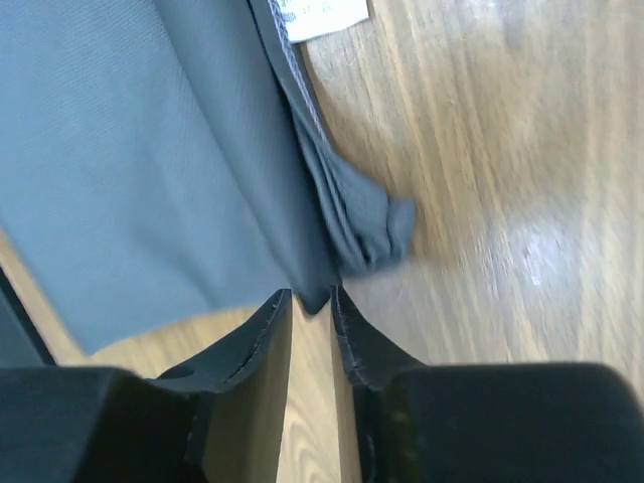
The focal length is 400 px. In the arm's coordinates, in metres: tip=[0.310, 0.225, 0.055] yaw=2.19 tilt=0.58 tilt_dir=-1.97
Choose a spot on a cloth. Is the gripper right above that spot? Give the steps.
Cloth: pixel (313, 297)
Where the gripper would land: (318, 284)
Offset right in the picture ≈ -0.002 m
Offset up in the picture ≈ -0.006 m
Picture right, in the arm's axes = (cos(yaw), sin(yaw)) = (cos(2.19), sin(2.19)) = (-0.580, 0.814)
Picture up, in the arm's axes = (-sin(yaw), cos(yaw)) = (-0.814, -0.580)
Move = offset right * picture right + offset up * picture up = -0.002 * (-0.580, 0.814) + (-0.006) * (-0.814, -0.580) = (0.006, 0.002) m
New position = tip + move = (0.310, 0.225) + (0.006, 0.002) = (0.316, 0.227) m
Distance to move = sqrt(0.006^2 + 0.002^2) = 0.006 m
Lined up (within 0.02 m)? 0.006 < 0.02, so yes
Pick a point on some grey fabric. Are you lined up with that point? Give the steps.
Grey fabric: pixel (150, 171)
Where the gripper would land: (318, 284)
Offset right in the picture ≈ -0.082 m
Offset up in the picture ≈ 0.039 m
Picture right, in the arm's axes = (cos(yaw), sin(yaw)) = (cos(2.19), sin(2.19)) = (-0.580, 0.814)
Picture up, in the arm's axes = (-sin(yaw), cos(yaw)) = (-0.814, -0.580)
Move = offset right * picture right + offset up * picture up = -0.082 * (-0.580, 0.814) + 0.039 * (-0.814, -0.580) = (0.016, -0.089) m
New position = tip + move = (0.310, 0.225) + (0.016, -0.089) = (0.326, 0.136) m
Distance to move = sqrt(0.016^2 + (-0.089)^2) = 0.090 m
Lined up (within 0.02 m)? 0.090 >= 0.02, so no
